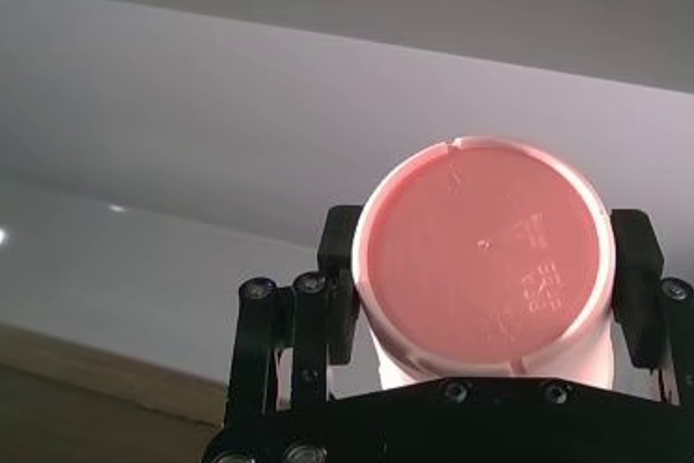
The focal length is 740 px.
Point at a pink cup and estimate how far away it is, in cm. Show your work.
Location: (484, 245)
Edge pixels: (353, 262), (612, 262)
Size in pixels = 612 − 353 = 259 px
Real size ≈ 5.3 cm
Depth = focal length × real size ÷ size in pixels = 740 × 5.3 ÷ 259 = 15.1 cm
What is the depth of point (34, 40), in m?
0.880
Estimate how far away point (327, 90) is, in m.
0.819
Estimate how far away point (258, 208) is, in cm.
111.5
